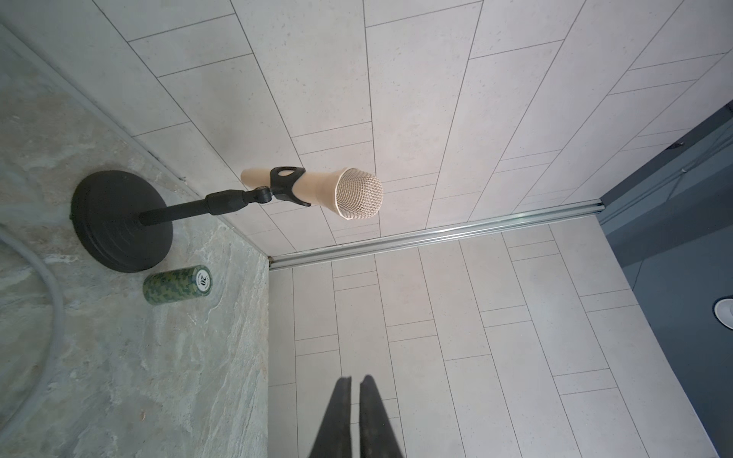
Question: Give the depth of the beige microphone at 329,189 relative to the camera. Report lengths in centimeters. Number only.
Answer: 24.9

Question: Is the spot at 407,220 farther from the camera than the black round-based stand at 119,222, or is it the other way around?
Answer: spot at 407,220

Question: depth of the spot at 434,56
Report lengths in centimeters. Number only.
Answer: 31.7

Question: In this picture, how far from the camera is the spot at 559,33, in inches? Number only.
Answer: 12.2

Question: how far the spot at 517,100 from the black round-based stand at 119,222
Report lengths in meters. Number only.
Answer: 0.547

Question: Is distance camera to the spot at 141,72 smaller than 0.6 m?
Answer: yep

